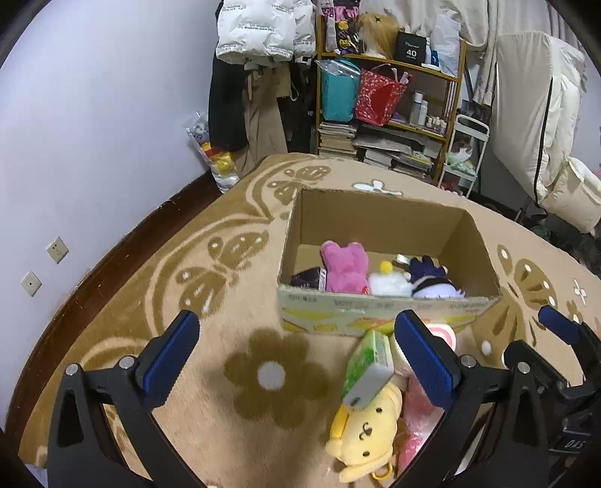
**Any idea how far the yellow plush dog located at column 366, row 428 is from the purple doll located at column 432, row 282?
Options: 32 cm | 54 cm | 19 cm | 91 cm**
19 cm

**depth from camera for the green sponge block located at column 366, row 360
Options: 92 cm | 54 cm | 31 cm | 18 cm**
18 cm

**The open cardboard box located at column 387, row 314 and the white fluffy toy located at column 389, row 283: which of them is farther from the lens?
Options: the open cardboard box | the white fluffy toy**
the white fluffy toy

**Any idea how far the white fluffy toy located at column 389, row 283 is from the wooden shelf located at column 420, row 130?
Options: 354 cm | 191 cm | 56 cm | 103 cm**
103 cm

